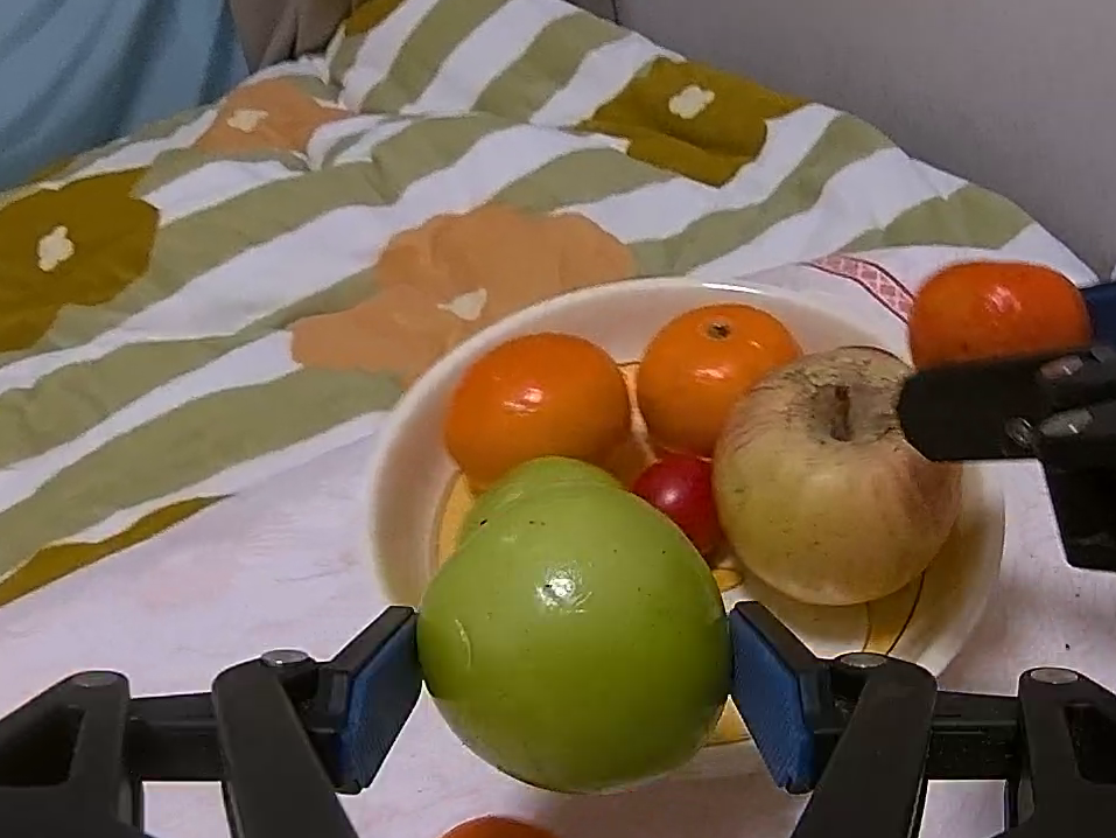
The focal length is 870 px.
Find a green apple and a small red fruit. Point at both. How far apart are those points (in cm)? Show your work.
Green apple: pixel (574, 646), depth ~ 12.6 cm
Small red fruit: pixel (678, 482), depth ~ 25.8 cm
Gap across the image ~ 3.4 cm
Depth gap = 25.8 - 12.6 = 13.2 cm
Total distance = sqrt(gap across the image**2 + depth gap**2) = sqrt(3.4**2 + 13.2**2) = 13.6 cm
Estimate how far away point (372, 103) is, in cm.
104.8
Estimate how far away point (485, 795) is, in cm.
22.6
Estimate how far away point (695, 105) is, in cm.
87.2
